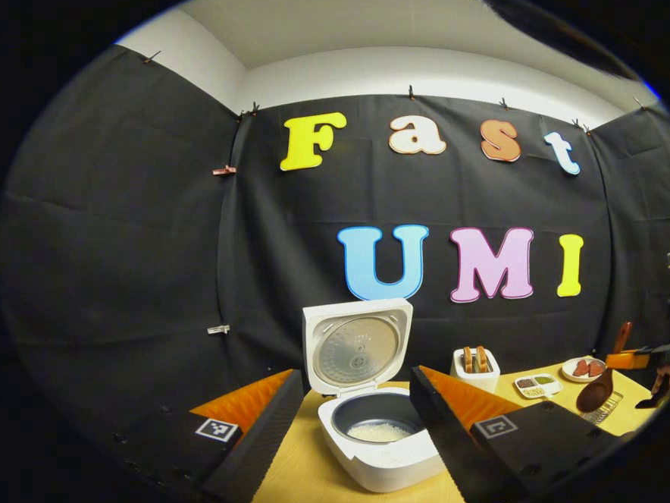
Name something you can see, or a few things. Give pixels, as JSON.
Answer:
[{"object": "white rice cooker", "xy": [386, 457]}, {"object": "wire chopstick holder", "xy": [602, 414]}]

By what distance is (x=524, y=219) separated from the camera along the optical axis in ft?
2.440

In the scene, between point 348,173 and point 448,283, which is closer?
point 448,283

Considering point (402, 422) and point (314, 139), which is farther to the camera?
point (314, 139)

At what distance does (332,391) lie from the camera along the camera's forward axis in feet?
1.527

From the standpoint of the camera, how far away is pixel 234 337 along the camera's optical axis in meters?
0.913

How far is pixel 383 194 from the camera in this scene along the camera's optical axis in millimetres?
881

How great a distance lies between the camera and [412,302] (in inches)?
32.61

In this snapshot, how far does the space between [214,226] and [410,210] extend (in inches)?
31.21

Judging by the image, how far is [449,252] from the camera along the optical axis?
0.818 metres

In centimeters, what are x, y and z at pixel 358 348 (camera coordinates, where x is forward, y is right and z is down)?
(47.8, 4.9, 23.5)

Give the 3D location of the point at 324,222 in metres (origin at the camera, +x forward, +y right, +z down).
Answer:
(0.911, -0.042, -0.124)

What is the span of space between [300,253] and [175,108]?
0.890 m

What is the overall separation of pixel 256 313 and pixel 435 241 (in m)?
0.770

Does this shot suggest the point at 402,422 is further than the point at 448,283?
No

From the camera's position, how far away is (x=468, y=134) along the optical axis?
0.820 m

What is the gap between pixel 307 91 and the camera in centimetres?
100.8

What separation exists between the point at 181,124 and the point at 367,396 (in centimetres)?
120.8
